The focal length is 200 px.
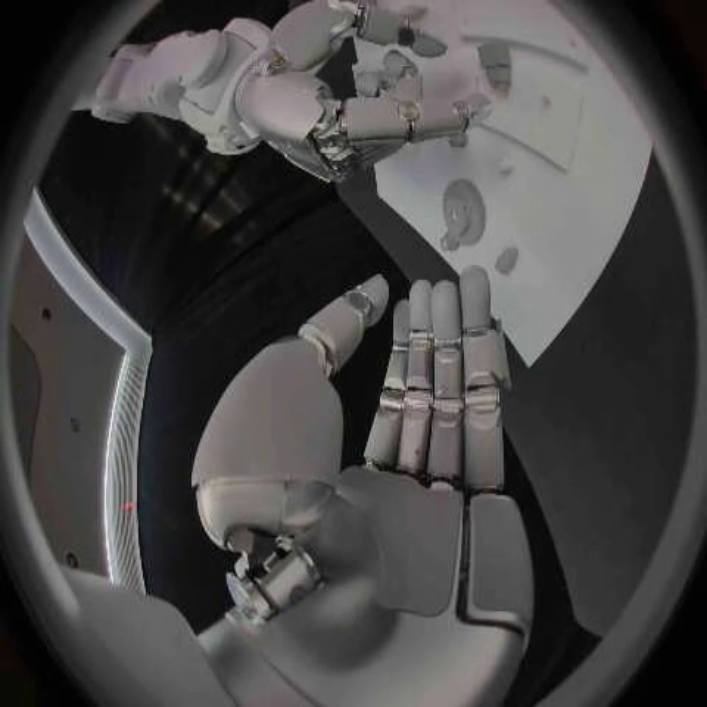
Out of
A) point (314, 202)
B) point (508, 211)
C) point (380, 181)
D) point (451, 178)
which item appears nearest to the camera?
point (508, 211)

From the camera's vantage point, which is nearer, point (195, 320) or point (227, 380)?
point (227, 380)

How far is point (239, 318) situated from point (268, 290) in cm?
20.3

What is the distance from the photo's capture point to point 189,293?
1.155 m

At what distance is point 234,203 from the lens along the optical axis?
3.254 ft

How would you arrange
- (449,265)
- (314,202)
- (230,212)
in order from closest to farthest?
(449,265)
(230,212)
(314,202)

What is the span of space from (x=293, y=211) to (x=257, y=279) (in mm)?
485

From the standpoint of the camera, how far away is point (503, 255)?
14.7 cm

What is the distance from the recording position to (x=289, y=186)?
3.364 feet

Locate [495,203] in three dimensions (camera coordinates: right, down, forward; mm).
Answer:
(134, -116, 145)

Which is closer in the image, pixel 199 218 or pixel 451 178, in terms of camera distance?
pixel 451 178

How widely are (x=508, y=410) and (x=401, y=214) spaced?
1.114 feet

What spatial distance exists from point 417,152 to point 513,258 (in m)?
0.169

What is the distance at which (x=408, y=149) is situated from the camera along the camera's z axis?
0.217 m

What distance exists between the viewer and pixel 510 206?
13.1 cm

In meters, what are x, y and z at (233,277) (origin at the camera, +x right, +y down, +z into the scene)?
(-0.818, -0.400, 1.131)

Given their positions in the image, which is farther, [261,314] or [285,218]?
[285,218]

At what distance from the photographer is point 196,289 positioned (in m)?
1.167

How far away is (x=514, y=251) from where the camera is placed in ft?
0.481

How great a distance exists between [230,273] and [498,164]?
4.827 ft

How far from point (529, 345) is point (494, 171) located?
0.151 metres

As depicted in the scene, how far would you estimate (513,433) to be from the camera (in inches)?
10.68

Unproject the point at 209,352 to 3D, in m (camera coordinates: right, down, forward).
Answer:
(-0.807, -0.003, 0.914)
